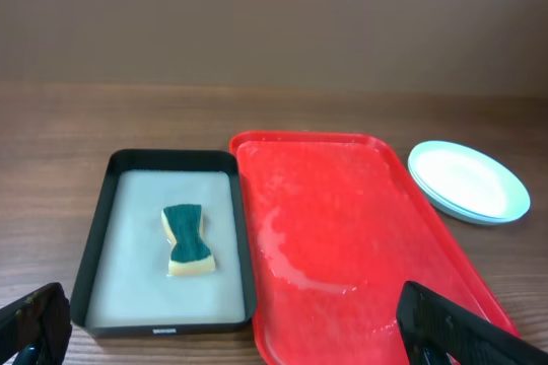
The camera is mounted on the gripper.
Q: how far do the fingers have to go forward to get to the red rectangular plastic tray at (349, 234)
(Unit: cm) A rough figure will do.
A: Approx. 31 centimeters.
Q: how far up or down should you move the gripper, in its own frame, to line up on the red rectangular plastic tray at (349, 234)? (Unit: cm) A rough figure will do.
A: Down 19 centimeters.
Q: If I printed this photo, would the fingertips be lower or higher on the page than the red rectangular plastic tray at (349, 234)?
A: Lower.
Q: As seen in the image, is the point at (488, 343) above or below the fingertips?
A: Below.
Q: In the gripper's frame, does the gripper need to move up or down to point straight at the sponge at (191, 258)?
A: Down.
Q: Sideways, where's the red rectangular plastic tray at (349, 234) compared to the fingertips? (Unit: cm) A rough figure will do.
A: Right 16 centimeters.
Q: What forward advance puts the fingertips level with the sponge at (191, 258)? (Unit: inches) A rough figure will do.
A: Approx. 9 inches.
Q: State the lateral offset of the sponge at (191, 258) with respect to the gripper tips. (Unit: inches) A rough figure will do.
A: Left 2 inches.
